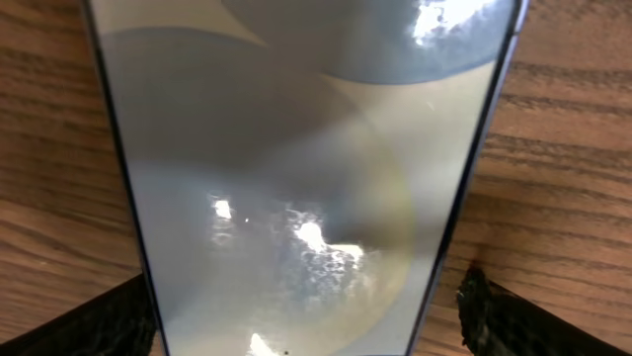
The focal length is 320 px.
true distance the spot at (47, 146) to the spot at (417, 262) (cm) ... 9.9
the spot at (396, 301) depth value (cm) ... 9.7
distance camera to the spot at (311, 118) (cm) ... 7.1
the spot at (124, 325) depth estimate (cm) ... 8.0
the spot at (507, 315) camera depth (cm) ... 7.8
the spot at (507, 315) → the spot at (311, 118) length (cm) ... 6.7
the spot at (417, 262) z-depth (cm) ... 9.0
